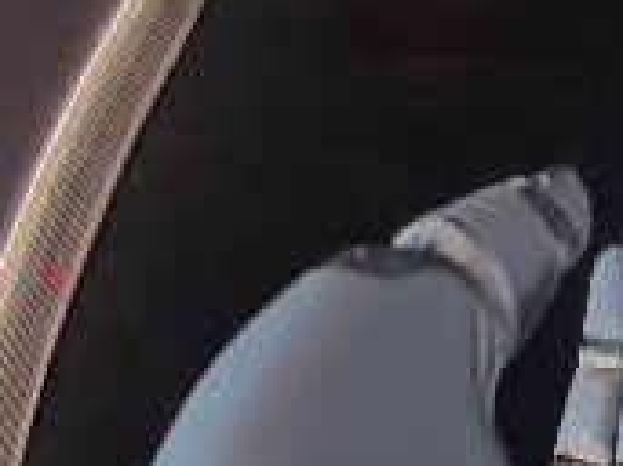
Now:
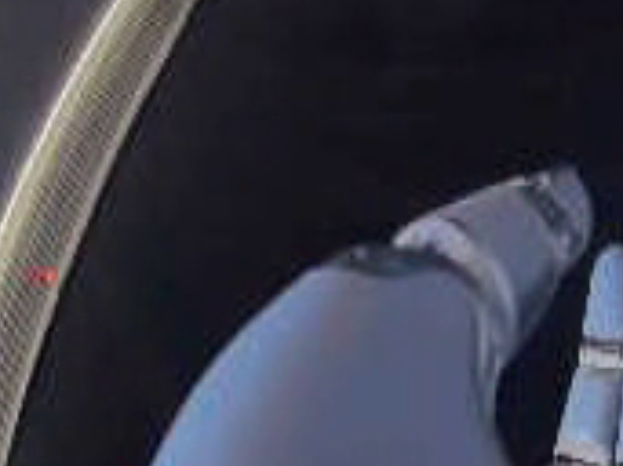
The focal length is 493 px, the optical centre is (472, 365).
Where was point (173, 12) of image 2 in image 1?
[183, 12]
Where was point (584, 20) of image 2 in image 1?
[596, 9]
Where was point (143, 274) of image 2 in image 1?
[154, 275]
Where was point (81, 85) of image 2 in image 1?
[91, 88]
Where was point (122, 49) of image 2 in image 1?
[130, 50]
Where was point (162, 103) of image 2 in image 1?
[171, 104]
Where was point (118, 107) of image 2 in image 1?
[128, 109]
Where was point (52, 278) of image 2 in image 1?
[66, 278]
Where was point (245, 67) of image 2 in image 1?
[255, 65]
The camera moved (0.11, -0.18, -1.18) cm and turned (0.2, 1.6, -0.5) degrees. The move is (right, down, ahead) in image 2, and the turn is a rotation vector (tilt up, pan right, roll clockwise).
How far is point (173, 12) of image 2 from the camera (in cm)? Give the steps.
Match in image 1: (183, 12)
Lens distortion: too large to triangulate
Depth ≈ 130.9 cm
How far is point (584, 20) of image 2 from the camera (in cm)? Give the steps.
Match in image 1: (596, 9)
Lens distortion: too large to triangulate
Depth ≈ 74.2 cm
